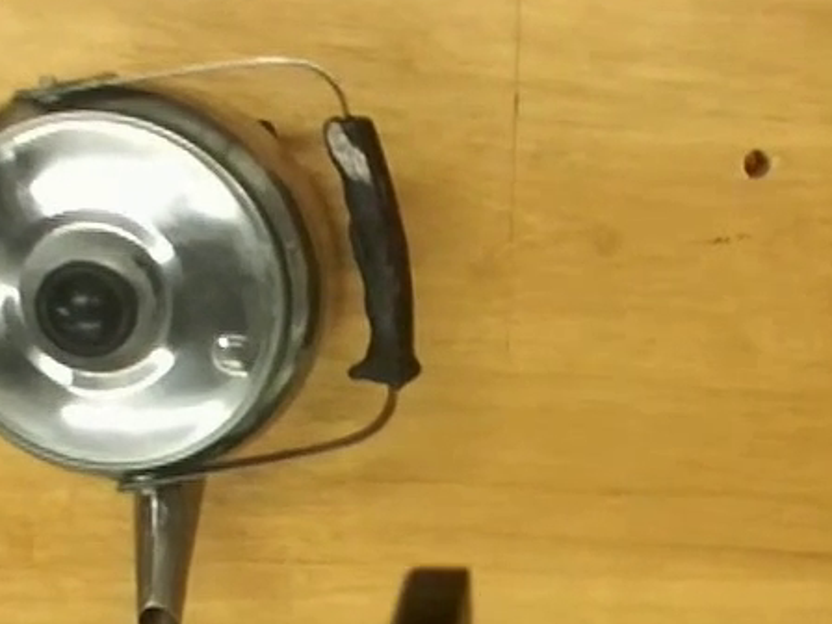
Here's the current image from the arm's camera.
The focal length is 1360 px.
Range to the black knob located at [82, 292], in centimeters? 34.4 cm
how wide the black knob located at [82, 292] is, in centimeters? 2.6 cm
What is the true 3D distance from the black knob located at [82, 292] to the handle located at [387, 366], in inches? 3.3 in
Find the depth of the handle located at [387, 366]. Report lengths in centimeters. 38.8 cm
